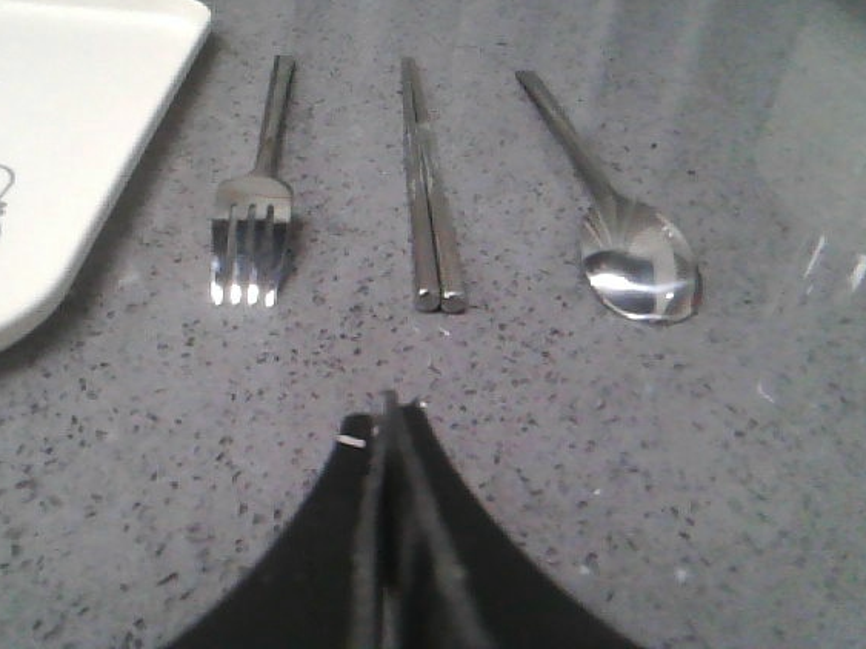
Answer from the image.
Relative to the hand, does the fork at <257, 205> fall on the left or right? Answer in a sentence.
Relative to my fingers, the fork at <257, 205> is on my left.
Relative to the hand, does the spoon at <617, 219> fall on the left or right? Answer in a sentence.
Relative to my fingers, the spoon at <617, 219> is on my right.
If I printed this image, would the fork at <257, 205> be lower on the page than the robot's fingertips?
No.
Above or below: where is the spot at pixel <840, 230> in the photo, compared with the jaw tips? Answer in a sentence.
The spot at pixel <840, 230> appears above the jaw tips in the photo.
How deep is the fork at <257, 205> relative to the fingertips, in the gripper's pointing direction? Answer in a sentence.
The forward offset of the fork at <257, 205> from the gripper's fingertips along the approach axis is 4.8 inches.
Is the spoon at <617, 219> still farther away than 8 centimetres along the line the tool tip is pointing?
yes
